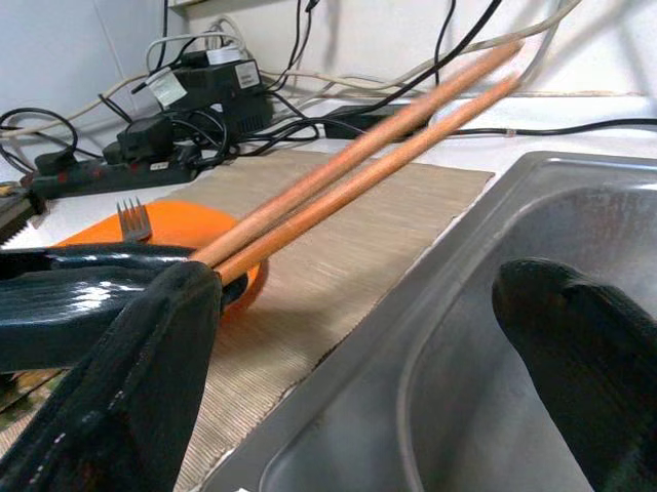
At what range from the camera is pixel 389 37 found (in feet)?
1.653

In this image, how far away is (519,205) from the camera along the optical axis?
0.327m

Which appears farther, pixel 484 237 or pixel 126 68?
pixel 126 68

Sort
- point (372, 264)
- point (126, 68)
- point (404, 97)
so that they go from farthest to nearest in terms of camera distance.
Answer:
point (126, 68) → point (404, 97) → point (372, 264)

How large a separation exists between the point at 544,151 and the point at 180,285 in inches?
16.22

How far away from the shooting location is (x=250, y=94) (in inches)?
25.23

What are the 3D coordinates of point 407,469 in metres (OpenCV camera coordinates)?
(0.033, 0.094, 0.168)

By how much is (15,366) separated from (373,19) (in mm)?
530

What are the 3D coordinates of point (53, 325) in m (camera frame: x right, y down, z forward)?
(-0.069, 0.020, 0.101)

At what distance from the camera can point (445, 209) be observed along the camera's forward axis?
13.36 inches

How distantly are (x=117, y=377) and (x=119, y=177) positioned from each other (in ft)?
1.804

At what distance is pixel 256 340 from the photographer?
24.3 centimetres

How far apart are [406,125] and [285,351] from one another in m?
0.164

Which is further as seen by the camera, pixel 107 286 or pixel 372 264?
pixel 372 264

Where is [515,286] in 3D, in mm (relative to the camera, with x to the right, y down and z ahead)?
(42, 9, 91)

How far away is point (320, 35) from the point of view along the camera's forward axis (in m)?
0.572

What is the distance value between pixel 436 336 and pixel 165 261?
16.9 centimetres

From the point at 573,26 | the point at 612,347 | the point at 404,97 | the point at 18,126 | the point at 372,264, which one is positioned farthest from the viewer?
the point at 18,126

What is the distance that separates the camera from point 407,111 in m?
0.101

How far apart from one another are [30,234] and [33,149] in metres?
0.253

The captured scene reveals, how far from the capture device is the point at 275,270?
0.996ft

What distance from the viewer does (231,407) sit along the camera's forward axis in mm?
204
